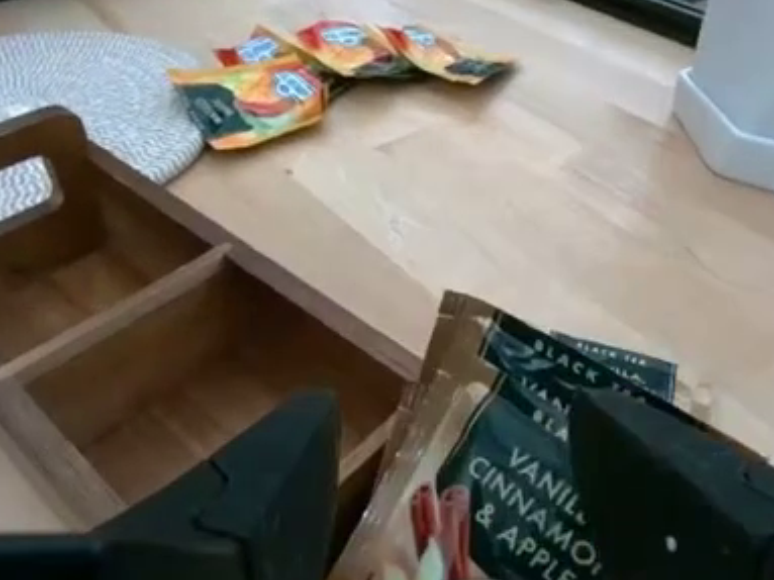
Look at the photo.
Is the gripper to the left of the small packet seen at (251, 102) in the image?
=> nope
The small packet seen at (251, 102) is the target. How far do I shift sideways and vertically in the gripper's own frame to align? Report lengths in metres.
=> left 0.083 metres, then up 0.028 metres
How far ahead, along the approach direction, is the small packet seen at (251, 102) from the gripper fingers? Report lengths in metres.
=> 0.251 metres
